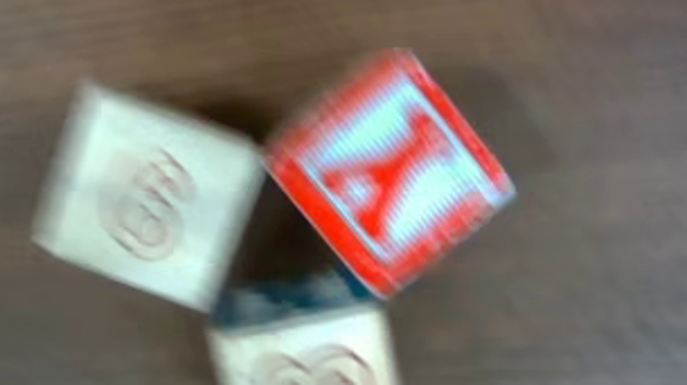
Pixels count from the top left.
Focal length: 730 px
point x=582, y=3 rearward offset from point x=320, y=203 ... 3 centimetres
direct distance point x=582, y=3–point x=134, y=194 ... 10 centimetres
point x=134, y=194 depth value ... 12 centimetres
